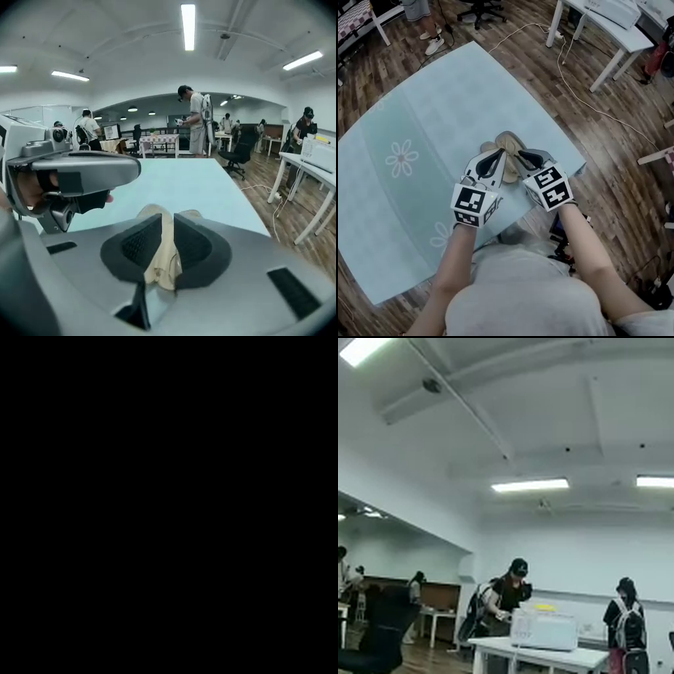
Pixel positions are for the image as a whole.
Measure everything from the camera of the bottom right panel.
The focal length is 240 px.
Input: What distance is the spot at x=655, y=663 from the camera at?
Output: Depth: 2.77 m.
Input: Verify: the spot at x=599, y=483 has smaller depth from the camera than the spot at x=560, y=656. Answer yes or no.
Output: no
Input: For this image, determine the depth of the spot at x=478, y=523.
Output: Roughly 5.30 m.
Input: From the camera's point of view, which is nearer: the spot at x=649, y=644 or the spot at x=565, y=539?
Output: The spot at x=649, y=644, I think.
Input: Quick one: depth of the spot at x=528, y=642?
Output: Estimated at 1.33 m.
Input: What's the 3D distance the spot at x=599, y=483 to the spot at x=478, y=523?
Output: Close to 2.61 m.
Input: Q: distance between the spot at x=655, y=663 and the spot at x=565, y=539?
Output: Approximately 2.69 m.
